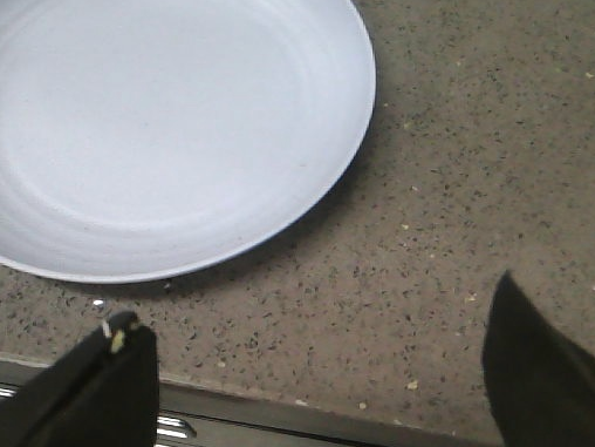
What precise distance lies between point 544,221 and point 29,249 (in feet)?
0.77

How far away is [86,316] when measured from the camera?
0.25 meters

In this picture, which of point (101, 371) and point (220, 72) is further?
point (220, 72)

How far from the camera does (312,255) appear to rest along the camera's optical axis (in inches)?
10.49

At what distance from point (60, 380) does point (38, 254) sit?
17.5 centimetres

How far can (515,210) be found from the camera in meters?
0.28

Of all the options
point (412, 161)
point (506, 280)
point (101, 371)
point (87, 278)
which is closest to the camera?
point (101, 371)

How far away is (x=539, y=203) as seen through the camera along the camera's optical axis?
0.926ft

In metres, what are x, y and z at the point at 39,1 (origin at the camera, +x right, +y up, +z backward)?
(-0.145, 0.124, -0.322)

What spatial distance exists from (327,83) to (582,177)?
0.14 m

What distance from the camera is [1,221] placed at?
261 mm

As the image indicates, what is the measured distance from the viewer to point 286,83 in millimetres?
308

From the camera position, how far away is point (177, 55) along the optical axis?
31.6 centimetres

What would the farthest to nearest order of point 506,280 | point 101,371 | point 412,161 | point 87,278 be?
point 412,161 → point 506,280 → point 87,278 → point 101,371

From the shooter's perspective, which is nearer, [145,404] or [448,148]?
[145,404]

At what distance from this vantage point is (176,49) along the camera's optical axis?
0.32 meters

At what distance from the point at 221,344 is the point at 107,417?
0.503 ft

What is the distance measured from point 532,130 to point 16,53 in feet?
0.92

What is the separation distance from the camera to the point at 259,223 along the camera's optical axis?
25.9 cm

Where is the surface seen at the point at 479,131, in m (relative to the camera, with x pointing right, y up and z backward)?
(0.096, 0.048, -0.301)

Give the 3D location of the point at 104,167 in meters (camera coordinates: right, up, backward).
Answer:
(-0.094, 0.028, -0.283)

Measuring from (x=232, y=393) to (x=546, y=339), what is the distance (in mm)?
166
